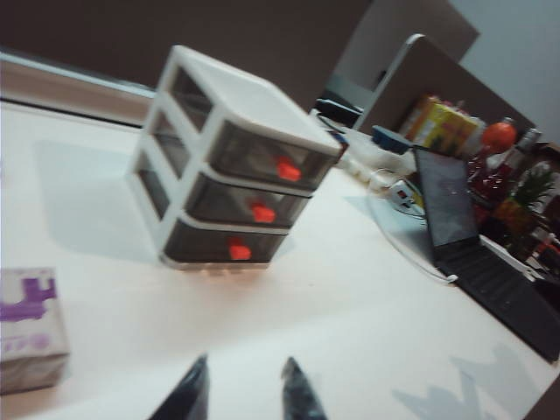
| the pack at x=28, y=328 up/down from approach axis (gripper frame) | Down 9 centimetres. |
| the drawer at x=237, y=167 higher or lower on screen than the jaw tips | Higher. |
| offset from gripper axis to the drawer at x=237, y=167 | Left 4 centimetres, down 5 centimetres. |
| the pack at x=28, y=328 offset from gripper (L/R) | Left 14 centimetres. |
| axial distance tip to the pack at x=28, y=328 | 10 centimetres. |
